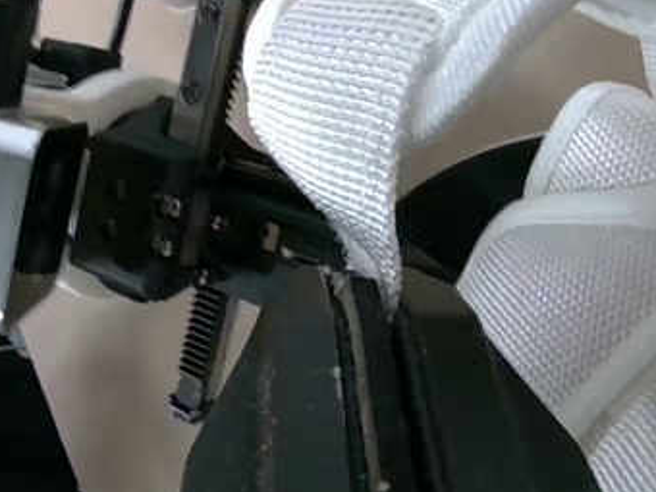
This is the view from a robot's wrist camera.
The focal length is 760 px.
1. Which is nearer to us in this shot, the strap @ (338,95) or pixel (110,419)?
The strap @ (338,95)
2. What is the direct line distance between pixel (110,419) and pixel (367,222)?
10.9 inches
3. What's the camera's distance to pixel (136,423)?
12.3 inches
